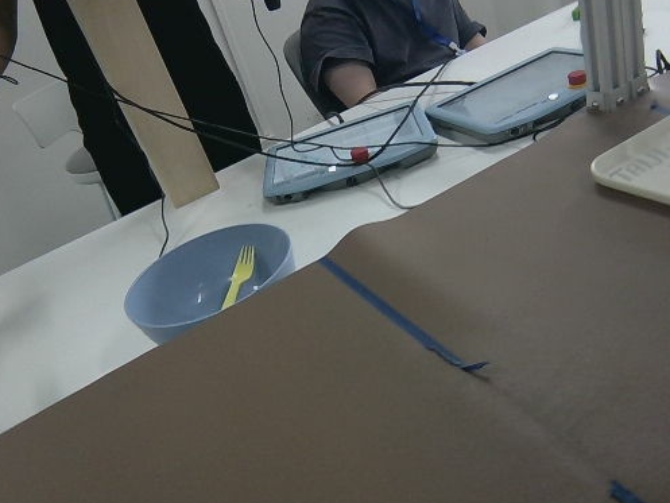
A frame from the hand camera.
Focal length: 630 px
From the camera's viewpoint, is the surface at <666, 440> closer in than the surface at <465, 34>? yes
